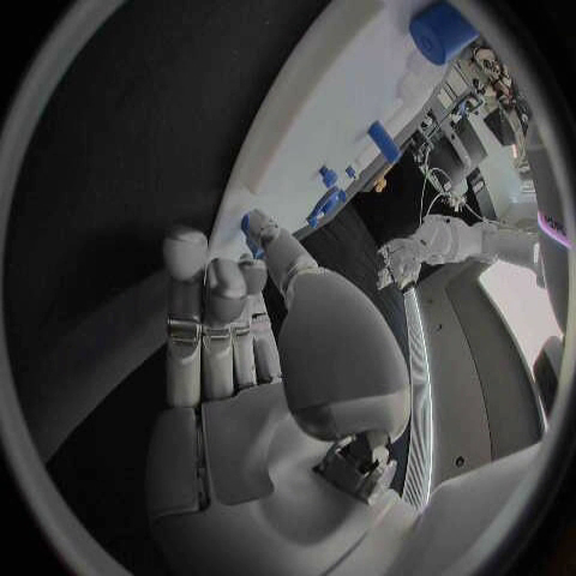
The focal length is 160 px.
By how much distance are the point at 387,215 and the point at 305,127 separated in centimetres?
313.5

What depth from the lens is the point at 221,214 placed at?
108 mm

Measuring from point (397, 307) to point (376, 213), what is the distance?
1.393 m

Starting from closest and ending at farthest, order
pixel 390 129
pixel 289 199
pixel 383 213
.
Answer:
pixel 289 199
pixel 390 129
pixel 383 213

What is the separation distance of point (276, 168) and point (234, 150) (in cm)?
2.6

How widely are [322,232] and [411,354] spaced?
154.2 centimetres

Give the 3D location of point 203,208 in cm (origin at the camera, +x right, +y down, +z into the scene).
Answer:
(-5.3, -4.3, 9.6)

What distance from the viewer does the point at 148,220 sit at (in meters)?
0.065

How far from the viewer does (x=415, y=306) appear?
6.870 feet

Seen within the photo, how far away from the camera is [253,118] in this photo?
6.9cm

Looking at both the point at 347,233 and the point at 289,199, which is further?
the point at 347,233

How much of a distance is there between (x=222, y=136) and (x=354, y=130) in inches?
4.26

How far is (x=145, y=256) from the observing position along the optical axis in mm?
79

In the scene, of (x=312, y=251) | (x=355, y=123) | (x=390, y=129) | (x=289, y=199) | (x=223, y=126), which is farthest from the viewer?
(x=312, y=251)

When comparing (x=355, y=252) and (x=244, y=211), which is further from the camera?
(x=355, y=252)

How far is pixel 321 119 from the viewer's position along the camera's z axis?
0.228 ft

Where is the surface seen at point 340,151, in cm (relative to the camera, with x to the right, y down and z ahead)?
(5.3, -10.2, 12.7)

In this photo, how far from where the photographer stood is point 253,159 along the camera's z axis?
0.080 metres

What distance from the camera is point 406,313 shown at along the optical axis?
210.4 cm

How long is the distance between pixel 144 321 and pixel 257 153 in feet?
0.508

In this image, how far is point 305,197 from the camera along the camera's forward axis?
19.3cm

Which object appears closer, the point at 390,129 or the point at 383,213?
the point at 390,129

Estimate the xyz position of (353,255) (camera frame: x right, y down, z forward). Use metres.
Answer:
(0.727, -0.273, 1.578)
